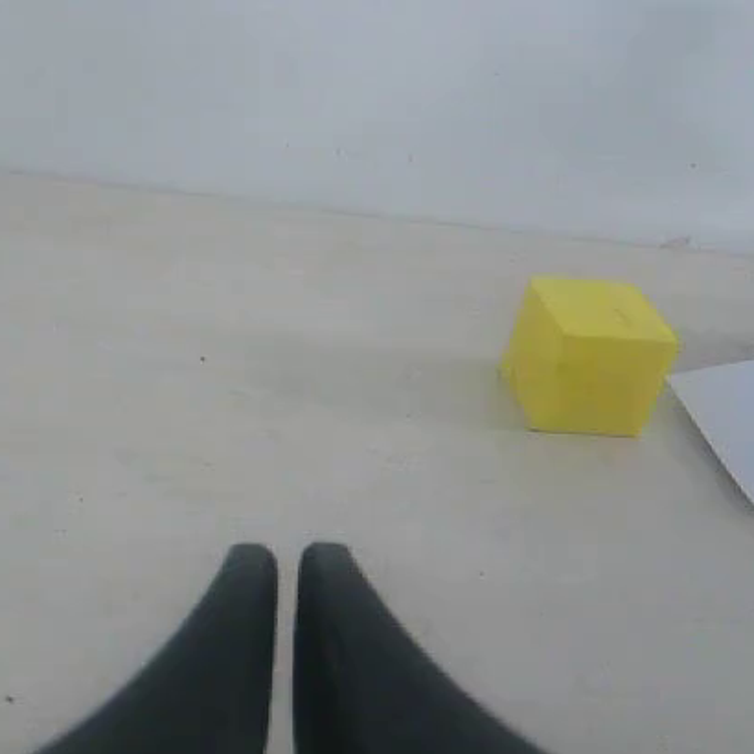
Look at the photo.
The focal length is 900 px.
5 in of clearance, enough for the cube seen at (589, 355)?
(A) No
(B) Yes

(B) Yes

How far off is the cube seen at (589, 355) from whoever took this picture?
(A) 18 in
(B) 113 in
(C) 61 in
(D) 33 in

(A) 18 in

